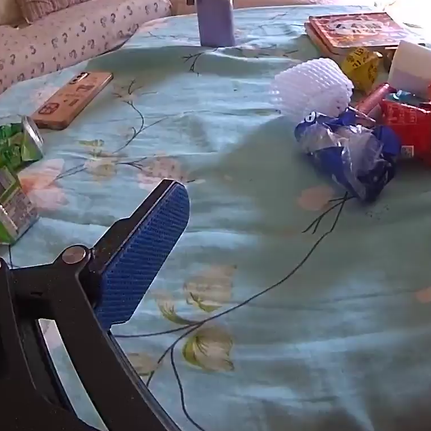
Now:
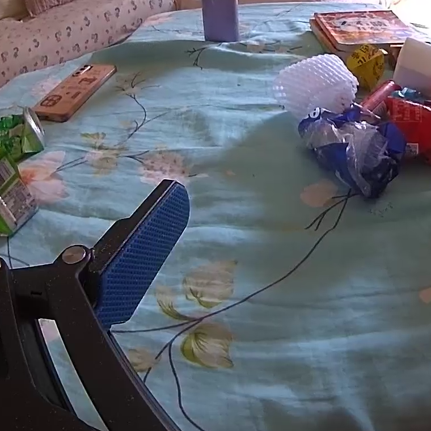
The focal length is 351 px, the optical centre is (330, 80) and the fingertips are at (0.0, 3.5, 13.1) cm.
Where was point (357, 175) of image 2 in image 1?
[353, 179]
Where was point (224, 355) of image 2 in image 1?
[225, 357]
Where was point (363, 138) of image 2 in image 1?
[359, 141]
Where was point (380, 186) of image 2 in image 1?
[376, 189]
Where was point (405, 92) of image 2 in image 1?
[400, 95]
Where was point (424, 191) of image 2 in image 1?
[420, 193]
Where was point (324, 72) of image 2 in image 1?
[319, 76]
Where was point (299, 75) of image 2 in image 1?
[295, 79]
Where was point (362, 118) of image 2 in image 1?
[357, 121]
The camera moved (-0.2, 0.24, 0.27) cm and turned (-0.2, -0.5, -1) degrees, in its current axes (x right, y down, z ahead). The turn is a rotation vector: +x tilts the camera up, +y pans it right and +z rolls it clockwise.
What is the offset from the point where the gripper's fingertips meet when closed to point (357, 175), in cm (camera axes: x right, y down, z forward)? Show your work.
In image 1: (353, 179)
Lens distortion: small
Without the rotation = (353, 179) rotated by (0.2, 0.5, 1) degrees = (354, 178)
Shift in x = 354 - 357 = -3 px, too small to triangulate
Estimated depth ≈ 24.8 cm
Right of the camera ≈ 2.0 cm
Down from the camera ≈ 6.9 cm
From the fingertips = (right, down, depth) - fingertips = (2.0, 6.9, 24.8) - (0.0, 3.5, 13.1) = (2.0, 3.4, 11.7) cm
Between the fingers? no
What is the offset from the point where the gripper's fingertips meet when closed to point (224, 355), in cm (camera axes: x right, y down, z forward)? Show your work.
In image 1: (225, 357)
Lens distortion: too large to triangulate
Estimated depth ≈ 14.1 cm
Right of the camera ≈ -5.8 cm
Down from the camera ≈ 15.0 cm
From the fingertips = (right, down, depth) - fingertips = (-5.8, 15.0, 14.1) - (0.0, 3.5, 13.1) = (-5.8, 11.5, 1.0) cm
Between the fingers? no
